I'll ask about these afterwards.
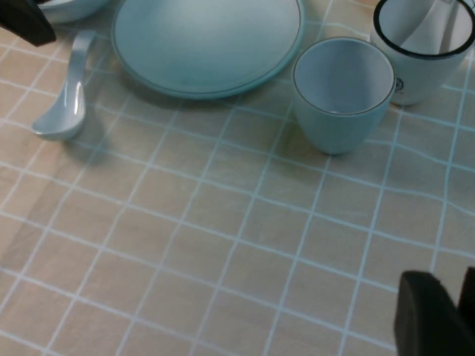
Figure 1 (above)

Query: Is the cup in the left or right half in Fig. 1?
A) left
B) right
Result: B)
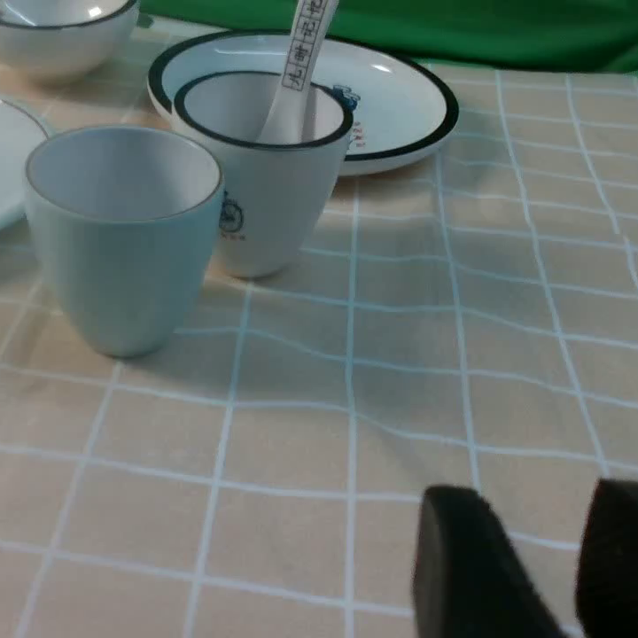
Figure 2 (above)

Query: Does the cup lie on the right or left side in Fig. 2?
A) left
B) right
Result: A)
